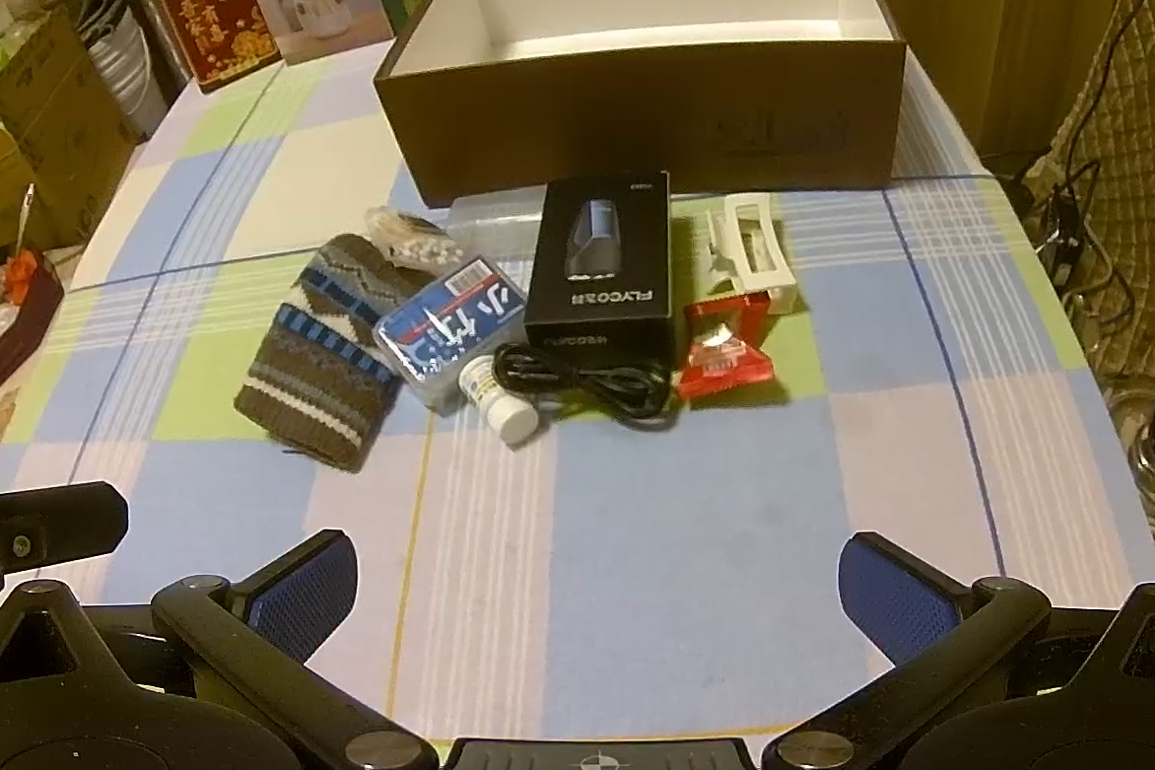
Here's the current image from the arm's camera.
the brown cardboard box at <734, 49> camera distance - 40.6 centimeters
the black carton at <602, 254> width across - 7.9 centimeters
point-to-point distance the brown cardboard box at <734, 49>–the black carton at <602, 254> - 14.7 centimeters
